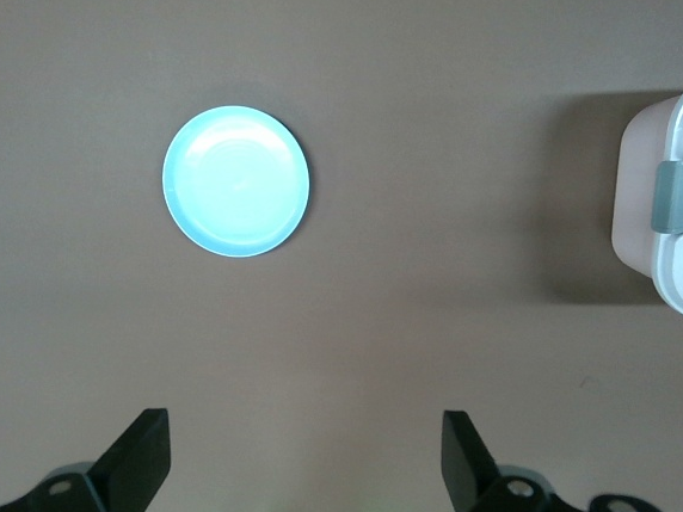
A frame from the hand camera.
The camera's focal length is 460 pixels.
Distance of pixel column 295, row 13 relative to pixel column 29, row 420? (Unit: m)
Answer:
0.683 m
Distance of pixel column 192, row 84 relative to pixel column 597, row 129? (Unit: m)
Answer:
0.493 m
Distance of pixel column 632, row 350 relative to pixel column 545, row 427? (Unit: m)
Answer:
0.153 m
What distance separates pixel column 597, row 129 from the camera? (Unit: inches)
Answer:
21.8 in
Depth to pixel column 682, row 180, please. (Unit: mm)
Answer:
410 mm
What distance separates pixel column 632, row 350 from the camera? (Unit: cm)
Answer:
60.3 cm
